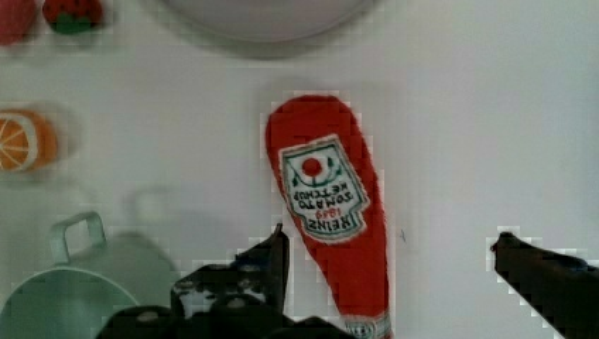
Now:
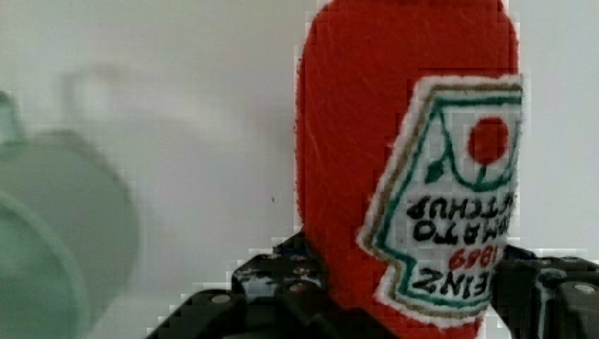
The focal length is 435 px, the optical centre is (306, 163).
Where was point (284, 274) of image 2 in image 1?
on the gripper
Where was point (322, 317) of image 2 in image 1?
on the gripper
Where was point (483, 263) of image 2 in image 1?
moved
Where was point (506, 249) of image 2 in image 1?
on the gripper
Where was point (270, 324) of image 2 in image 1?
on the gripper
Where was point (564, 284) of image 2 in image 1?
on the gripper
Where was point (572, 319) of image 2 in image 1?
on the gripper
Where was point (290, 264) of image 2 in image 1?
on the gripper
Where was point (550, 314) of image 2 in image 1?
on the gripper
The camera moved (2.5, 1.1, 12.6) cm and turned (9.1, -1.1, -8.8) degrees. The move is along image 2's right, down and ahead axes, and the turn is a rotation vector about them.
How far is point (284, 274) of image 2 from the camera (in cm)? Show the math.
In image 1: it moves with the camera, so can't triangulate
Depth ≈ 11.7 cm
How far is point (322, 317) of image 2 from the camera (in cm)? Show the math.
In image 1: it moves with the camera, so can't triangulate
Depth ≈ 8.8 cm
